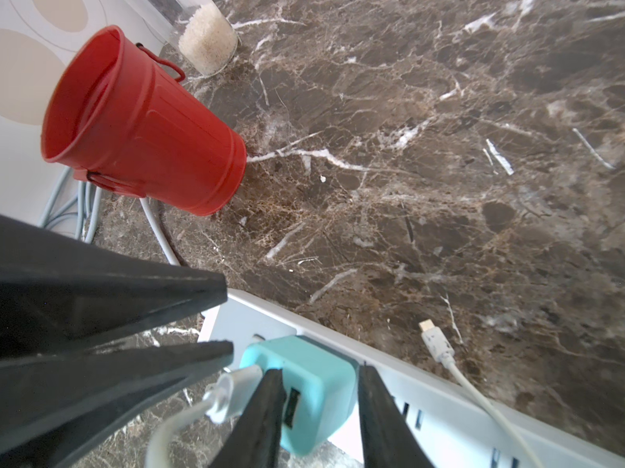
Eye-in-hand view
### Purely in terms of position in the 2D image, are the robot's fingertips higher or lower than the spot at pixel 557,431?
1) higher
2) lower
1)

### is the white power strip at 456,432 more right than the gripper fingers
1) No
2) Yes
2)

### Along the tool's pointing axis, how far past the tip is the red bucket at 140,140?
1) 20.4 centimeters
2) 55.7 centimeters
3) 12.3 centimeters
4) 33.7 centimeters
3)

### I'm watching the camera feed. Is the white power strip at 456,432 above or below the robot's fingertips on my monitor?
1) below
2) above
1)

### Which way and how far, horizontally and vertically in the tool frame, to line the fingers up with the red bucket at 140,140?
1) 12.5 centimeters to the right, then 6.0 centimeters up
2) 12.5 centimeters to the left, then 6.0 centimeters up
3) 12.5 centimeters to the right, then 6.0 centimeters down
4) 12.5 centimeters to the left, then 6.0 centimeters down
2)

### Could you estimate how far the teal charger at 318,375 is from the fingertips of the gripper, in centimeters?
0.3 centimeters

